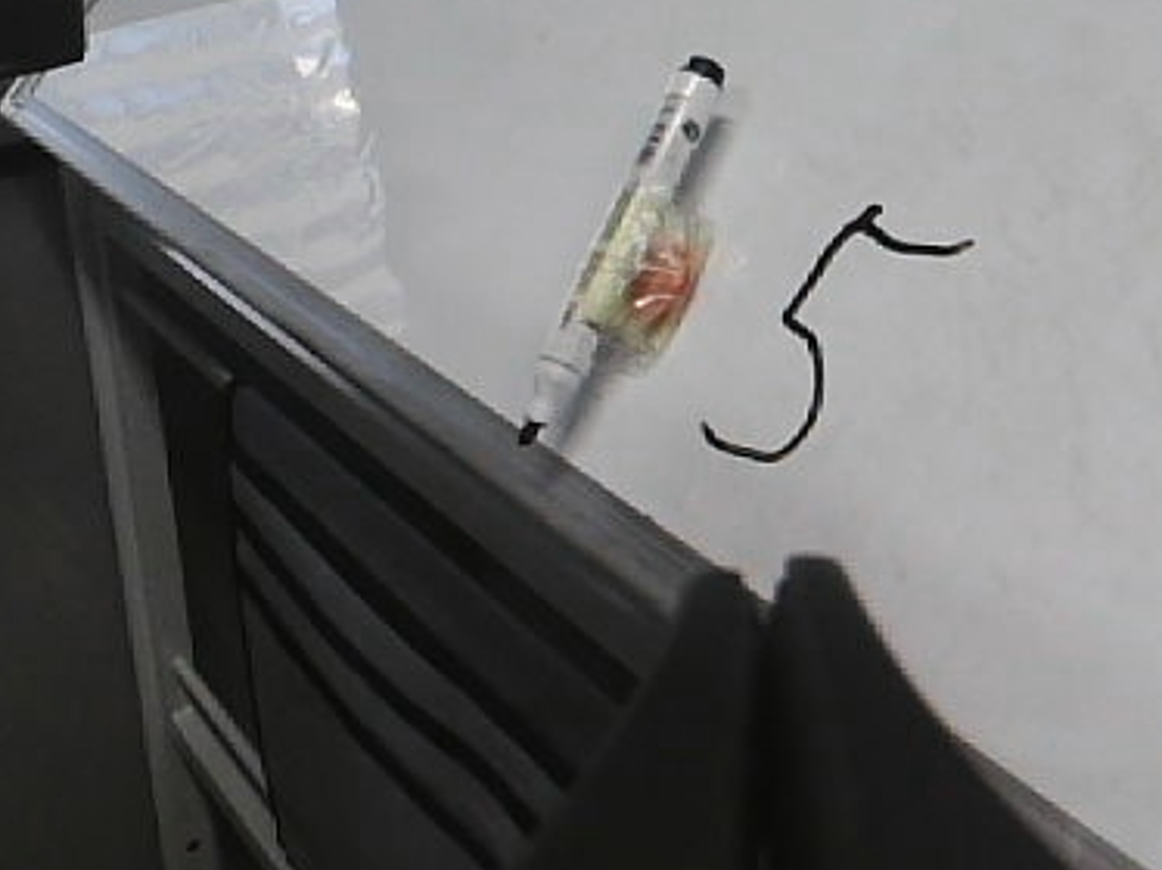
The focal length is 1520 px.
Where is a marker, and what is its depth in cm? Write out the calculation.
Location: (678, 128)
Edges: (526, 442), (710, 61)
Size in pixels = √((710 − 526)² + (442 − 61)²) = 423 px
Real size ≈ 13.3 cm
Distance from the camera = focal length × real size / size in pixels = 1520 × 13.3 / 423 = 47.8 cm
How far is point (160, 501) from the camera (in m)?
1.02
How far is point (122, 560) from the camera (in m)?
1.04
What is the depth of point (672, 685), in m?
0.09
